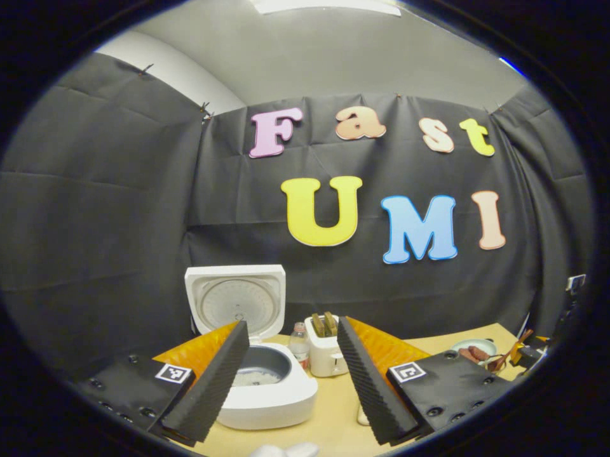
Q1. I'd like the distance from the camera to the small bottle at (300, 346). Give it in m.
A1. 0.522

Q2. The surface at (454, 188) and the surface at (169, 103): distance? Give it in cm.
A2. 160.8

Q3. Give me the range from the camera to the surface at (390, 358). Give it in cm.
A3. 8.1

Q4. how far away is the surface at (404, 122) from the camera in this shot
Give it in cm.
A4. 81.8

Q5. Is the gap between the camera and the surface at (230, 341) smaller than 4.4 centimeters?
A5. no

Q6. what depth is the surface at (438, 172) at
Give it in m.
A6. 0.772

